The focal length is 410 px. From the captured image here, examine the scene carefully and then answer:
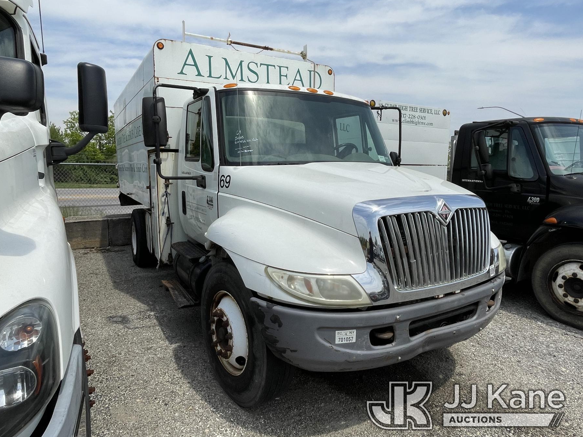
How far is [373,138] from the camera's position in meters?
4.06

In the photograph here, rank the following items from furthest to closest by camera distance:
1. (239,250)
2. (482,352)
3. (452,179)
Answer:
(452,179) → (482,352) → (239,250)

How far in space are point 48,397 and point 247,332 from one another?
1.48 meters

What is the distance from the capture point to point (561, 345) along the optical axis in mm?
3996

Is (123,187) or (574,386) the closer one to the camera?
(574,386)

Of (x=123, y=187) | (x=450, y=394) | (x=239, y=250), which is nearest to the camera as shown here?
(x=239, y=250)

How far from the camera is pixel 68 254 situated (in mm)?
2225

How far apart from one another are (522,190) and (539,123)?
0.87m

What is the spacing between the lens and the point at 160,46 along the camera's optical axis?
459 centimetres

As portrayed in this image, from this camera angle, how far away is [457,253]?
274 centimetres

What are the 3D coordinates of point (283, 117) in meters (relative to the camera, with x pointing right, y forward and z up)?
(-0.08, 3.57, 0.90)

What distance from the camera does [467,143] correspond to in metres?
5.91

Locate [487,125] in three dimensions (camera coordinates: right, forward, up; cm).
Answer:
(268, 558, 127)

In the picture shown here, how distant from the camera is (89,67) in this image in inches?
98.1

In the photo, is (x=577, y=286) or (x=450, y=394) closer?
(x=450, y=394)

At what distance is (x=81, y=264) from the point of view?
678 centimetres

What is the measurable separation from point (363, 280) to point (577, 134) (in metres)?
4.61

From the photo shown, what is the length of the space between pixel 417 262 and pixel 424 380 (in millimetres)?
1329

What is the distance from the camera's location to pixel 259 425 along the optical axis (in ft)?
9.00

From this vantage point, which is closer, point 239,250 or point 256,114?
point 239,250

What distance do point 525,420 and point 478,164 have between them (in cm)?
360

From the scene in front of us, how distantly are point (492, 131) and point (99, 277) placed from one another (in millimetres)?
6052

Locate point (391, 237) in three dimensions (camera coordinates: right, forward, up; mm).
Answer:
(604, 2472, -111)
